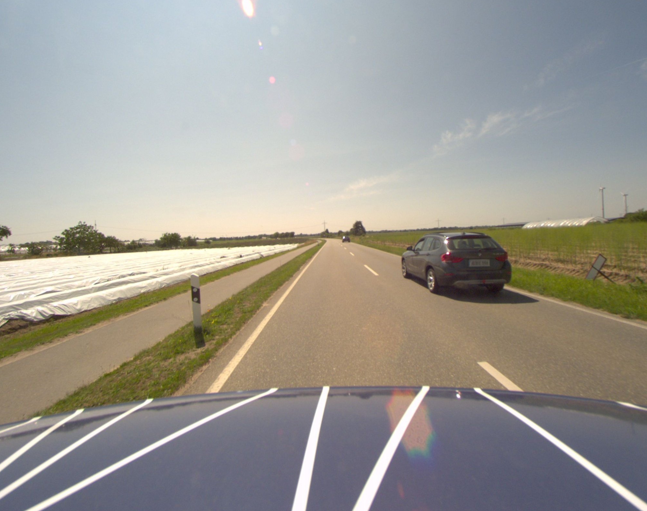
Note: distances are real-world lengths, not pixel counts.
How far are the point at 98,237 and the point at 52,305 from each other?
279ft

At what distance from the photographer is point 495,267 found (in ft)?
16.1

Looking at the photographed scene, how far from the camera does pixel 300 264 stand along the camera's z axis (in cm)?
1816

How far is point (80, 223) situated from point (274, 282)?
8967 centimetres

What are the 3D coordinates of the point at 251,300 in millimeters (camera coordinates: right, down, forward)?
(-1998, 1240, 8335)

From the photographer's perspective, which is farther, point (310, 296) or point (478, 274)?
point (310, 296)

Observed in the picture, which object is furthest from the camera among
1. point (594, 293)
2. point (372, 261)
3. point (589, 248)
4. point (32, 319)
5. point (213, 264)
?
point (213, 264)

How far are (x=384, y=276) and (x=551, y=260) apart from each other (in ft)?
22.8

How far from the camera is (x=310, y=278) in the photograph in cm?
1208

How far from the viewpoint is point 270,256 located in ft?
105

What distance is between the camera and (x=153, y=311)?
9062 mm

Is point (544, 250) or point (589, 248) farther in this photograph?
point (589, 248)

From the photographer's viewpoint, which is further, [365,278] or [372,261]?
[372,261]

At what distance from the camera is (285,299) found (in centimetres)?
807

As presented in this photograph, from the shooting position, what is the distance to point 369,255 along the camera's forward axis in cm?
2352

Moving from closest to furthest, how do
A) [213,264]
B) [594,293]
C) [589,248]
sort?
1. [594,293]
2. [589,248]
3. [213,264]

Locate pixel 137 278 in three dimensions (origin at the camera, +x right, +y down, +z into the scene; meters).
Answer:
(-9.90, 1.19, 15.88)

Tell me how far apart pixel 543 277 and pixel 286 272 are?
11255 mm

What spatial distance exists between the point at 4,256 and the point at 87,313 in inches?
2828

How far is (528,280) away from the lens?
15.9 ft

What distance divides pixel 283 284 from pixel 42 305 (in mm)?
8554

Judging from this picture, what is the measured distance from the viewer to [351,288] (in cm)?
937

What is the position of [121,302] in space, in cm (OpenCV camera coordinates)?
(-792, 181, 1179)
